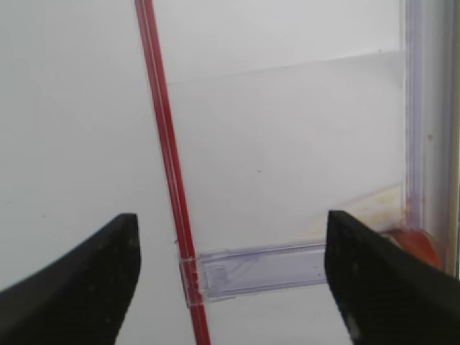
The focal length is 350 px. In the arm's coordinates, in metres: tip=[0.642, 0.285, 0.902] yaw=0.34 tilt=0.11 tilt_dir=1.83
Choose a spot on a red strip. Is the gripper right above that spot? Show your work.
Red strip: pixel (169, 154)
Spot straight below the gripper: (229, 149)
Gap right in the picture ≈ -0.041 m
Gap up in the picture ≈ -0.004 m
Picture right, in the arm's axes = (cos(yaw), sin(yaw)) = (cos(0.34), sin(0.34)) = (0.943, 0.333)
Picture up, in the arm's axes = (-sin(yaw), cos(yaw)) = (-0.333, 0.943)
Move = gap right × picture right + gap up × picture up = -0.041 × (0.943, 0.333) + (-0.004) × (-0.333, 0.943) = (-0.037, -0.017) m
New position = tip + move = (0.642, 0.285) + (-0.037, -0.017) = (0.605, 0.268) m
Distance to move = √((-0.037)² + (-0.017)²) = 0.041 m
Lined up (within 0.02 m)? 0.041 ≥ 0.02, so no
